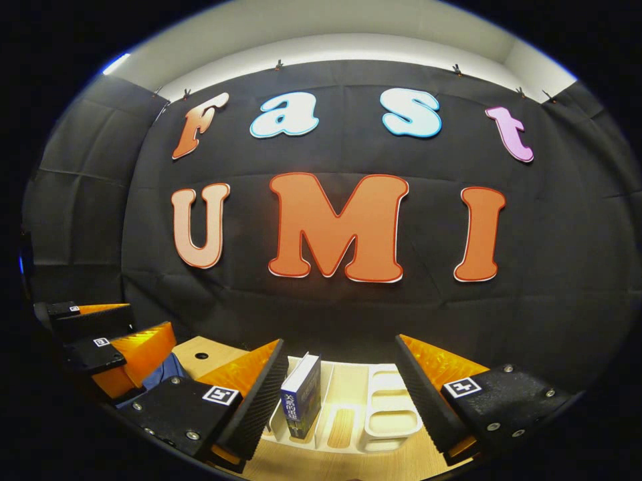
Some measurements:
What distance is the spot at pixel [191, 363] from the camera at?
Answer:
Around 528 millimeters.
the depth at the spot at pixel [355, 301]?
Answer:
Around 544 millimeters.
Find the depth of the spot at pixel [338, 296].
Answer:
Around 551 millimeters.
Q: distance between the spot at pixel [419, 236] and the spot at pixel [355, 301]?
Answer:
Around 256 millimeters.
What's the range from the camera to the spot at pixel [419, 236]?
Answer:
Around 495 millimeters.
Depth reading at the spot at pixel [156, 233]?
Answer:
Around 670 millimeters.
